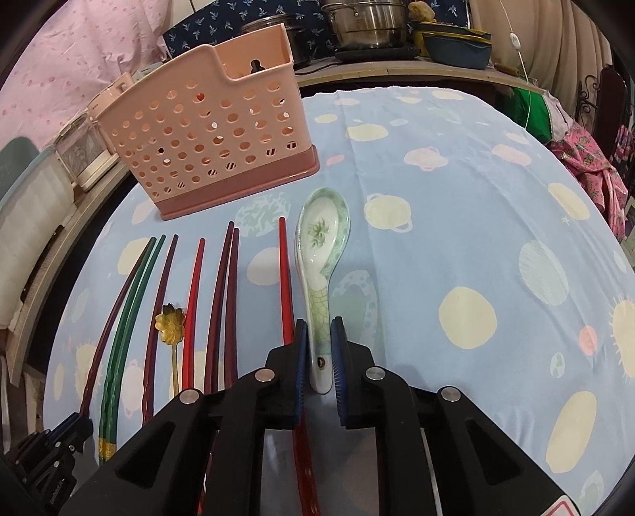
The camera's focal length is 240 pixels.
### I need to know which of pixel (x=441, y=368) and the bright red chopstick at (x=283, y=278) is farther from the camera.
The bright red chopstick at (x=283, y=278) sits farther back.

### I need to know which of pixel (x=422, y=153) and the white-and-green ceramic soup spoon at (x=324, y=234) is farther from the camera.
Pixel (x=422, y=153) sits farther back.

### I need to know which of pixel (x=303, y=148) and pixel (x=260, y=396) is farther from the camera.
Pixel (x=303, y=148) sits farther back.

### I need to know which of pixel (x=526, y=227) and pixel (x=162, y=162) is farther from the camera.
Pixel (x=162, y=162) sits farther back.

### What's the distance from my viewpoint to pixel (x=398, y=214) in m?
Approximately 0.160 meters.

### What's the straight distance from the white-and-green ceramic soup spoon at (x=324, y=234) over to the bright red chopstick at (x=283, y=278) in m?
My estimate is 0.036 meters.

